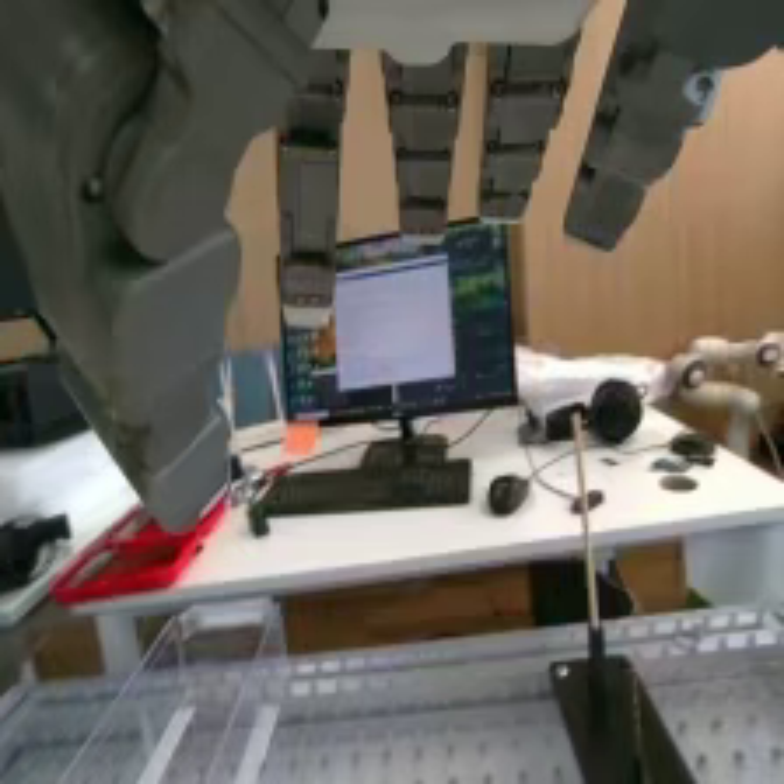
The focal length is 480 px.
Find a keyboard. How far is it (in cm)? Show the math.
Pixel: (446, 484)
Opposite edges: (263, 498), (469, 482)
Size in pixels = sqrt((469 - 263)**2 + (498 - 482)**2) = 207 px
Physical size ~ 43.0 cm
Depth = focal length * physical size / size in pixels = 480 * 43.0 / 207 = 99.7 cm
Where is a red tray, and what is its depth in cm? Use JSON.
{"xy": [134, 558], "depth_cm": 85.9}
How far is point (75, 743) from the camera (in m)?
0.44
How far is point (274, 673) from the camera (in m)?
0.44
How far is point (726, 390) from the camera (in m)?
2.40
